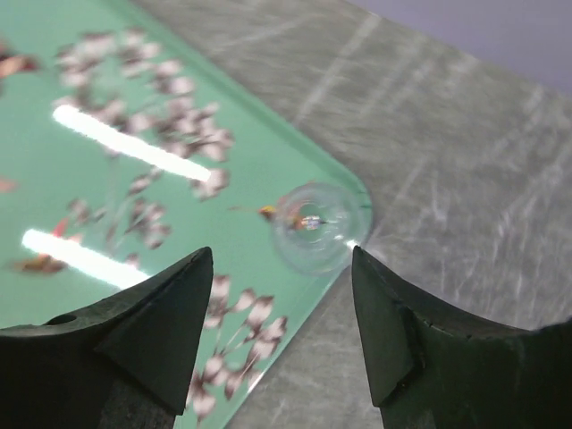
What's the z-distance of the spot at pixel (154, 311) from the camera?
8.7 cm
Estimate depth: the spot at pixel (98, 262).
30.5 cm
Depth estimate for the spot at pixel (412, 206), please.
31.5 cm
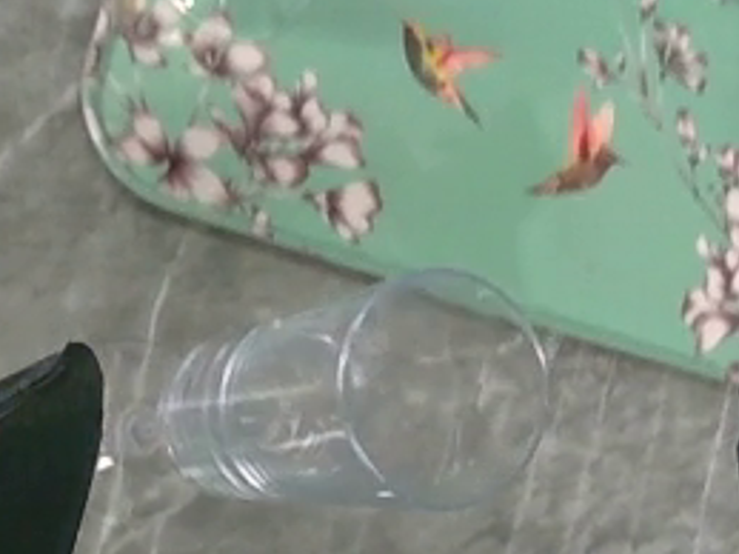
What's the z-distance of the spot at pixel (415, 12) from the camera?
51.4 cm
Estimate depth: the spot at pixel (369, 209).
48.8 cm
Depth estimate for the spot at pixel (195, 87), please.
46.2 cm
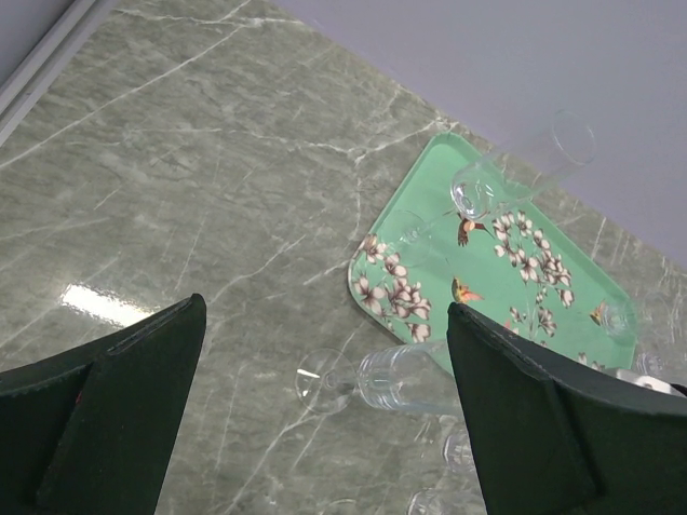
What's the z-distance of the spot at pixel (335, 109) from the camera?
54.8 cm
Estimate depth: the spot at pixel (665, 68).
49.2 cm
Depth estimate for the spot at pixel (250, 328), please.
42.7 cm
